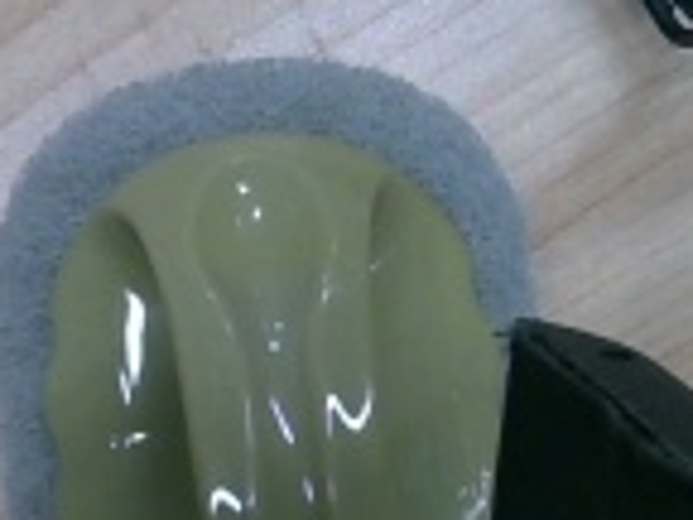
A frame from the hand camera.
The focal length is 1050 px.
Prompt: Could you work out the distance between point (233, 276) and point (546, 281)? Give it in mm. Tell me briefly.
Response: Roughly 68 millimeters in a straight line.

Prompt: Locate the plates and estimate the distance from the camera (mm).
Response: I don't see the plates anywhere in the frame.

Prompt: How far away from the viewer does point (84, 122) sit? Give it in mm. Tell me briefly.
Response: Its depth is about 170 millimeters.

